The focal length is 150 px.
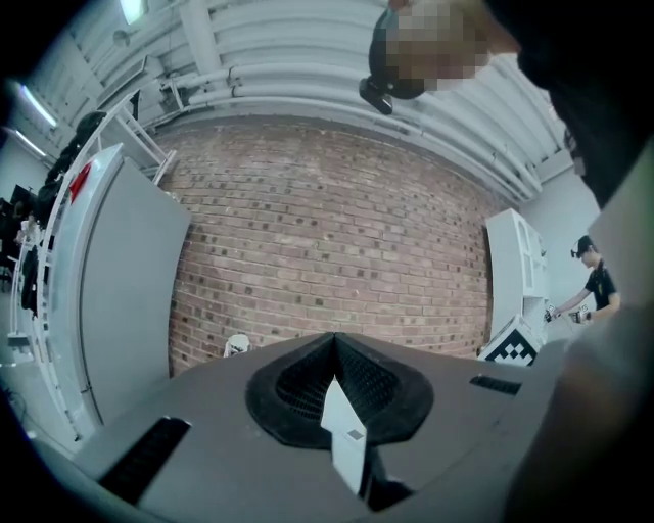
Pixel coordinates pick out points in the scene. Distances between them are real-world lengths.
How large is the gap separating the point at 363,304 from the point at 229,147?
1393 mm

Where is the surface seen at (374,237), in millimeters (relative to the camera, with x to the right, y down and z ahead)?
(249, -121, 848)

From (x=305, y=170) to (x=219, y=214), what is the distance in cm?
58.2

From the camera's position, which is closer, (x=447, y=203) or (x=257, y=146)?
(x=257, y=146)

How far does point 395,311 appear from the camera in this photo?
0.782 meters

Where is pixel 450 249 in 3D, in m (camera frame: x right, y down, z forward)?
(0.825, -0.063, 0.908)

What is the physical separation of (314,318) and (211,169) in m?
1.176

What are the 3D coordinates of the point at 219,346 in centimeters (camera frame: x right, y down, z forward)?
(-57.6, 45.7, 63.3)

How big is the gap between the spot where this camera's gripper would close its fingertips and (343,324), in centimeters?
68.8

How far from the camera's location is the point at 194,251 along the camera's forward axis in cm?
70.7

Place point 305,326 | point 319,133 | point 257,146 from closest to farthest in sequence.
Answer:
1. point 305,326
2. point 257,146
3. point 319,133

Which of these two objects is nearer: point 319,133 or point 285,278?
point 285,278

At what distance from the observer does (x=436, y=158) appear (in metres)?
1.100

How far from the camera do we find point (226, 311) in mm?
677

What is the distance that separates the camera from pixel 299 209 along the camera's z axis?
32.49 inches

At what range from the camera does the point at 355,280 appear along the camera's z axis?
78.8 centimetres

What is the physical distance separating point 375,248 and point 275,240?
1.780ft

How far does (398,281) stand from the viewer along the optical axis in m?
0.815

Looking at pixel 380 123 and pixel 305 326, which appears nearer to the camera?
pixel 305 326

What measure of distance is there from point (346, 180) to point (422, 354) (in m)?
0.998

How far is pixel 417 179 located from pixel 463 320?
106.8cm

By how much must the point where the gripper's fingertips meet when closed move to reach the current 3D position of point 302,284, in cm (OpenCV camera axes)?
(-14.4, 7.4, 64.2)

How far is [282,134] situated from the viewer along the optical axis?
0.932 meters

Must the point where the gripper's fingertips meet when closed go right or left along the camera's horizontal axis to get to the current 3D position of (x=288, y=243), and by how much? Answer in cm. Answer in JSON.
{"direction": "left", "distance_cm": 22.4}

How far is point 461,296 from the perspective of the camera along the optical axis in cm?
85.2

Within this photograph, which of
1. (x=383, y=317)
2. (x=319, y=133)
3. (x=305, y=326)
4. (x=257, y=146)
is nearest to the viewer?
(x=305, y=326)

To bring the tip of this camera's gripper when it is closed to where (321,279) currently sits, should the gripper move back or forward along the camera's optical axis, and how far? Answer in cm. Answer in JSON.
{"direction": "forward", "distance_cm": 65.8}
